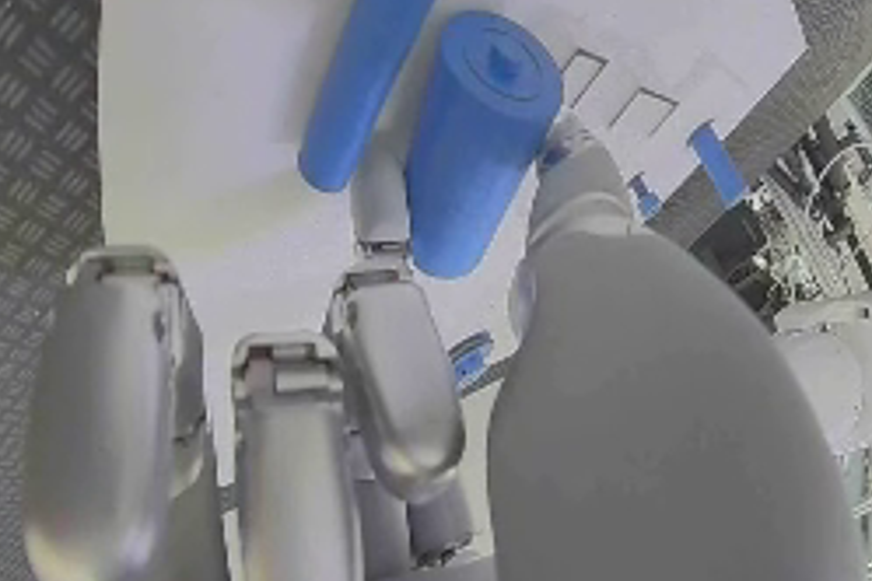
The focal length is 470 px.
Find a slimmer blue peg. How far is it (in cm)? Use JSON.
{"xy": [365, 64], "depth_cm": 8.9}
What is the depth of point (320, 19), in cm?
9.0
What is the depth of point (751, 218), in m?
1.571
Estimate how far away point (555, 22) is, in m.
0.132
